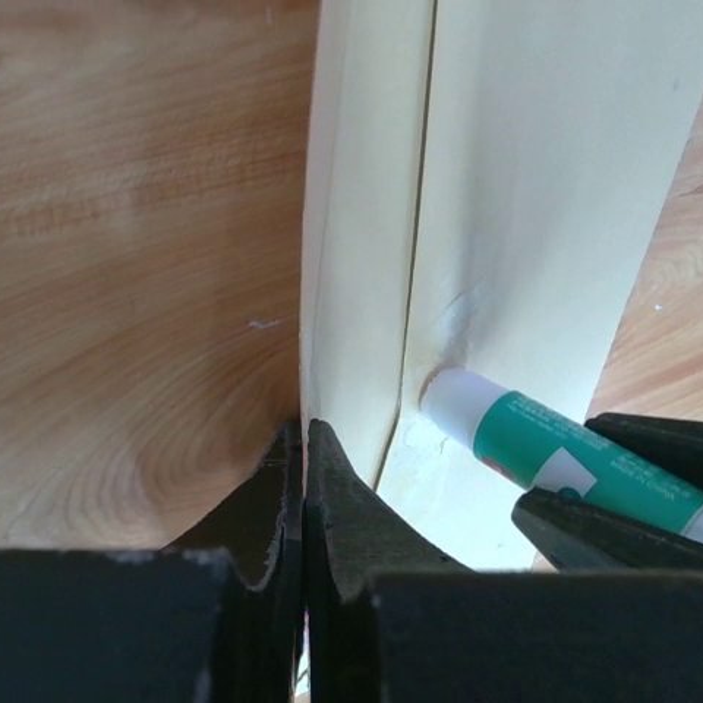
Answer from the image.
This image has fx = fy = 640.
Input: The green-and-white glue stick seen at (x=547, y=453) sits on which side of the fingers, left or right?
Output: I'm going with right.
